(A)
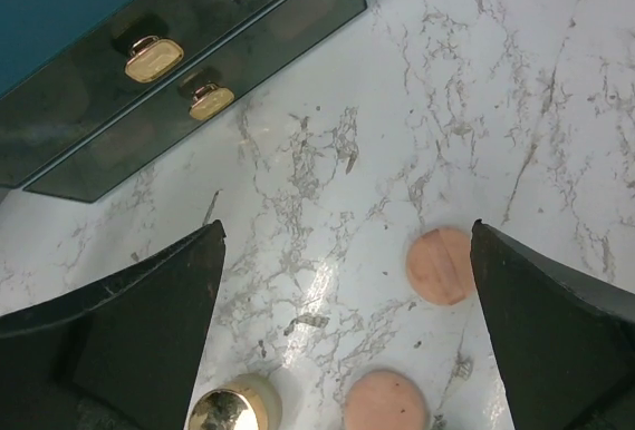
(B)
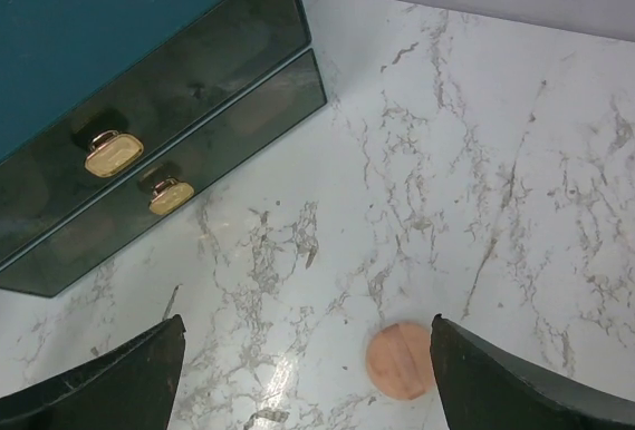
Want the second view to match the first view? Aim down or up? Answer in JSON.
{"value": "down"}
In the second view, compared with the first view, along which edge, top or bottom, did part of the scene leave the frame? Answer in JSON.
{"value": "bottom"}
